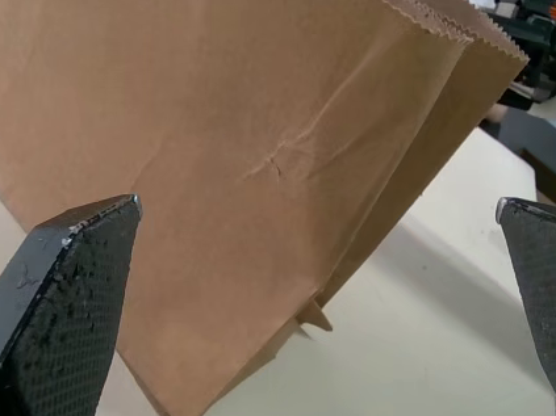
Next: depth of the spot at pixel (19, 180) minus depth of the spot at pixel (359, 92). Use m. -> 0.090 metres
How far are the spot at pixel (213, 396) and the bag wall at pixel (203, 117) from each other? Use m. -> 0.101 metres
Which of these is closer to the viewer: the spot at pixel (108, 352) or the bag wall at pixel (203, 117)? -> The spot at pixel (108, 352)
Depth to the spot at pixel (213, 396), please. Use m. -> 0.189 metres
Distance of the spot at pixel (518, 202) from camera < 0.2 metres? -> Yes
Range to the spot at pixel (139, 30)? Use m. -> 0.161 metres
depth of the spot at pixel (243, 209)
Use m. -> 0.157 metres
